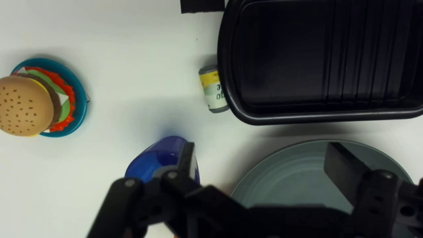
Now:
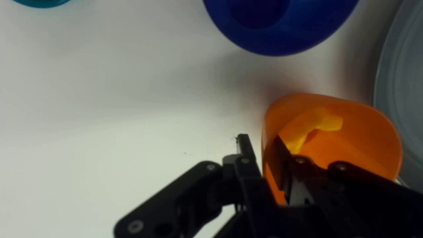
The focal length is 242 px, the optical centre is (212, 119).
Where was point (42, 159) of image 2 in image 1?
[19, 213]
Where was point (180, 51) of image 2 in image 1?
[124, 170]
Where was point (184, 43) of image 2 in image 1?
[127, 166]
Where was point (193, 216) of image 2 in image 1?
on the gripper
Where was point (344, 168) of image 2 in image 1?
on the gripper
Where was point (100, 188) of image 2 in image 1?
out of view
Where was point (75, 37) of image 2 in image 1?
[60, 150]
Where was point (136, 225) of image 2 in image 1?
on the gripper
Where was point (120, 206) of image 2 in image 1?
out of view
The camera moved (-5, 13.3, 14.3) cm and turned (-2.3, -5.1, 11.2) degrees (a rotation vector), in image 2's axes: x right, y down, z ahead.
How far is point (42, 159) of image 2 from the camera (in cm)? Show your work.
In image 1: (19, 213)
Lens distortion: small
Corrected for the turn = (19, 213) rotated by (2.3, 5.1, -11.2) degrees = (73, 228)
Parallax in y = 228 − 159 = 69 px
Pixels from centre = 228 − 119 = 109 px
Depth = (focal length × move down − pixels from centre × move ahead) / parallax = (242 × 13.3 − 109 × 14.3) / 69 = (3218.6 − 1558.7) / 69 = 1659.9 / 69 = 24.1 cm
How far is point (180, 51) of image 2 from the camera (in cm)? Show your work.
In image 1: (124, 170)
Lens distortion: small
Corrected for the turn = (124, 170) rotated by (2.3, 5.1, -11.2) degrees = (158, 172)
Parallax in y = 172 − 51 = 121 px
Pixels from centre = 172 − 119 = 53 px
Depth = (focal length × move down − pixels from centre × move ahead) / parallax = (242 × 13.3 − 53 × 14.3) / 121 = (3218.6 − 757.9) / 121 = 2460.7 / 121 = 20.3 cm
